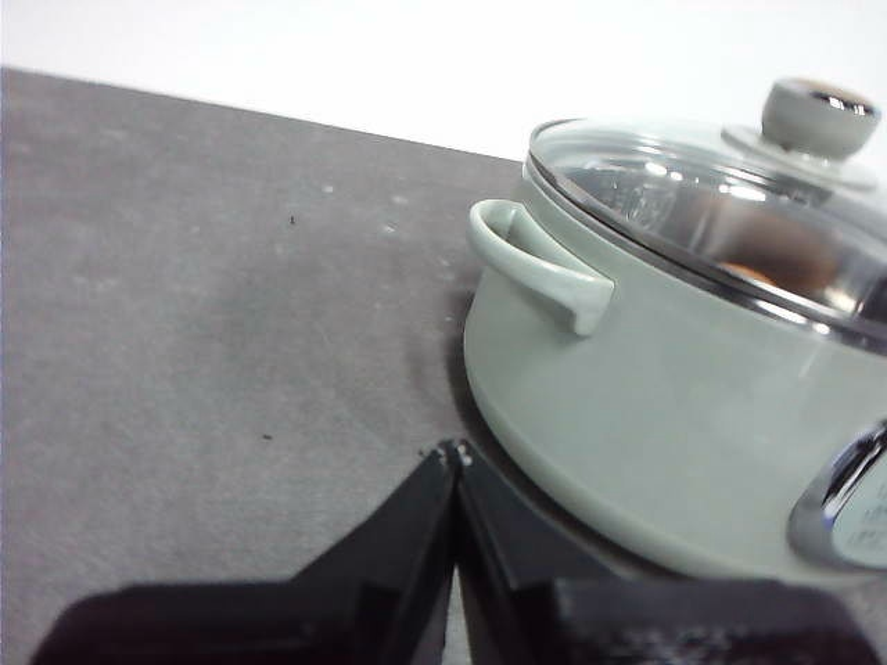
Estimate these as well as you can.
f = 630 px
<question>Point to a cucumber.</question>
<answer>no cucumber visible</answer>
<question>Need the left-right offset of the steamer at (665, 403) wrt the fingertips. Round it. Say it as you would aloud.</question>
<answer>right by eight centimetres</answer>
